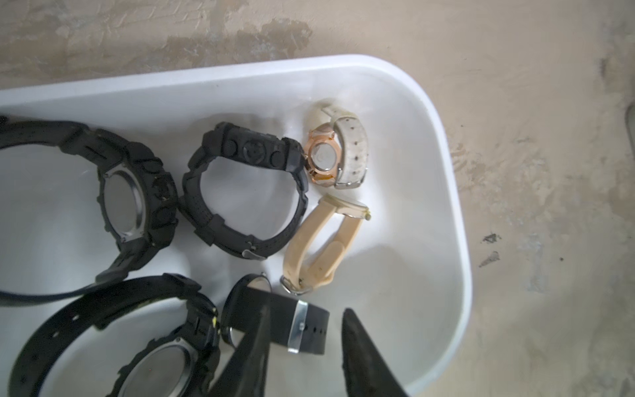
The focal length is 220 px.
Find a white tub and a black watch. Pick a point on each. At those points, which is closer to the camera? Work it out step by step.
White tub: at (402, 276), depth ≈ 16.0 cm
Black watch: at (232, 142), depth ≈ 11.0 cm
Comparison: 11.0 < 16.0
Closer to the camera: black watch
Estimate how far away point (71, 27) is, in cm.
14.0
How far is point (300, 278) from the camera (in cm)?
15.0
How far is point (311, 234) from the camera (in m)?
0.137
